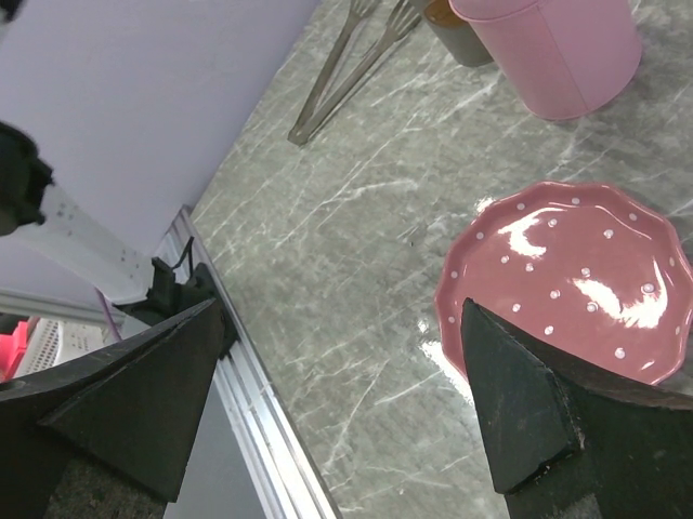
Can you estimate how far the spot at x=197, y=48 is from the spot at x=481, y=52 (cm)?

52.9 centimetres.

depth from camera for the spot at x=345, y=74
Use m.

0.651 metres.

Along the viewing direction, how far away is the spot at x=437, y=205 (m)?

0.463 metres.

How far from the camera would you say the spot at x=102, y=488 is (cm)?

8.1 centimetres.

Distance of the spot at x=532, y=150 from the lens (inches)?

16.0 inches.

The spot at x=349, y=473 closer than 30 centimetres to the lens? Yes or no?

No.

